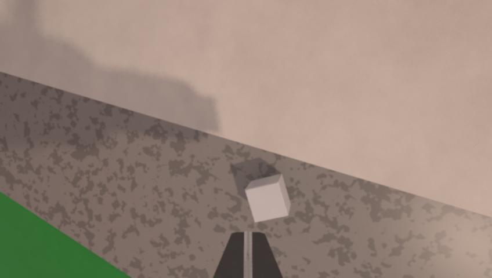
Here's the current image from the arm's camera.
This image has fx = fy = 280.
In the wrist image, what vertical offset does point 478,145 have from the end effector's pointing axis? Reply in plain English.
Answer: Should be 0.4 cm up.
Should you shift left or right to be lined up with point 128,262? Reply in plain English.
Answer: Left, no doubt.
How far should you strafe to line up with the block? Reply in plain English.
Answer: Best guess: 1.2 cm right.
Give me the side offset to point 364,149, measured from the fingertips. Reply in plain English.
Answer: Best guess: 7.3 cm right.
how far do I still have to push forward to be even with the block
Reply in plain English.
Answer: 5.3 cm more.
How far must the arm move sideways so the gripper is aligned with point 478,145? Reply in plain English.
Answer: Maybe 13.3 cm right.
Moving forward 3.5 cm along where it's aimed, does the hand stay short of point 364,149?
Answer: Yes
